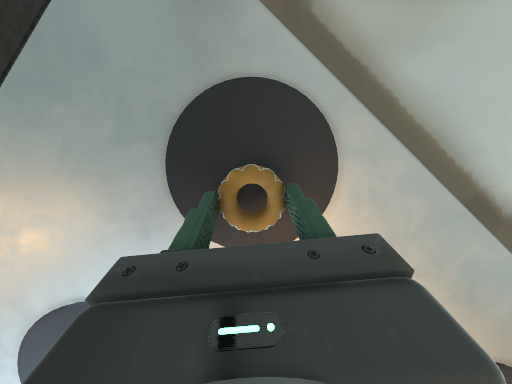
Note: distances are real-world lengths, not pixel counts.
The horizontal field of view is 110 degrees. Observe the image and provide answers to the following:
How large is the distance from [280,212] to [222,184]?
0.056 metres

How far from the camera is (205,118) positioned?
0.651 ft

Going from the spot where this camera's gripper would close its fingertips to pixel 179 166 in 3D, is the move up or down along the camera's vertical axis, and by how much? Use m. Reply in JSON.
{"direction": "up", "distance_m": 0.034}

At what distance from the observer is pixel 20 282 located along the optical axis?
234 millimetres

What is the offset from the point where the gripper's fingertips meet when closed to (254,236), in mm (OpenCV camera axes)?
(2, 50, 57)

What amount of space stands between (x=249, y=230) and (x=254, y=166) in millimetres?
57

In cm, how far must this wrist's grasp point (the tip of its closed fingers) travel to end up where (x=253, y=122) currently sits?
8.9

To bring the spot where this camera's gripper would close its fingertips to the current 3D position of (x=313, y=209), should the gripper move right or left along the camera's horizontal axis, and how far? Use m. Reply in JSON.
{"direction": "right", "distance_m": 0.041}

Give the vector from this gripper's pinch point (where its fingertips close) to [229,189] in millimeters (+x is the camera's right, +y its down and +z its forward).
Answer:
(-19, -7, -10)

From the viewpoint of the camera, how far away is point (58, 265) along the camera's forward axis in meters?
0.231

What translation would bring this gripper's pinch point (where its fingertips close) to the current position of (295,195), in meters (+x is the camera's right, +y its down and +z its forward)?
(0.034, -0.002, -0.026)

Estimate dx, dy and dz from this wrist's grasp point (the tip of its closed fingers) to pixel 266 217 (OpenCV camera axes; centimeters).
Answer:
(1.3, 1.8, -0.6)

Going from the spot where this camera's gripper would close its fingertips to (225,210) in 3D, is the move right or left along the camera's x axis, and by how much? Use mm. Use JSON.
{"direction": "left", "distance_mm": 23}

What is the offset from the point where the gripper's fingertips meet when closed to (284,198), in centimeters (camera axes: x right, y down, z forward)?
(2.9, 0.1, -0.7)

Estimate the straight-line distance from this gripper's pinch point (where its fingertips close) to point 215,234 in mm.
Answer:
87

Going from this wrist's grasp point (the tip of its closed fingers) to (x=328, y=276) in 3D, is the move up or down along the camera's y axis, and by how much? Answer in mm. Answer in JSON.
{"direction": "down", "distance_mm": 23}

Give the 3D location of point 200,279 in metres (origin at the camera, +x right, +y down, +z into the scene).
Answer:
(-0.019, 0.031, 0.063)

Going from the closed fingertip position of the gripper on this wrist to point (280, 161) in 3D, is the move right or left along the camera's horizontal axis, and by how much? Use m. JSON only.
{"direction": "right", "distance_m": 0.032}

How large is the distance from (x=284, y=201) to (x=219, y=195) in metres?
0.057

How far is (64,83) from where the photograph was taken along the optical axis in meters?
0.196
